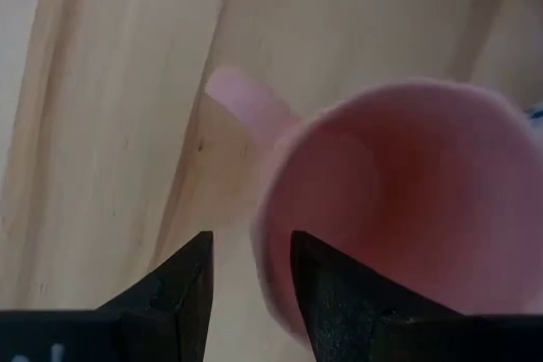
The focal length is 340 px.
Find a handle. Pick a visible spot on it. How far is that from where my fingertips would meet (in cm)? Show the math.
Where the fingertips would meet: at (257, 249), depth ≈ 11.0 cm
Handle: at (246, 97), depth ≈ 18.4 cm
Forward = object depth - fingertip depth = 18.4 - 11.0 = 7.4 cm
Right of the fingertips ≈ 0.1 cm
Down from the fingertips ≈ -7.0 cm
Total distance = √(forward² + right² + down²) = √(7.4² + 0.1² + (-7.0)²) = 10.2 cm
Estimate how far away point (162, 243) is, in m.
0.20
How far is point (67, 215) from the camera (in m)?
0.20
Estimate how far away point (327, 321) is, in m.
0.08
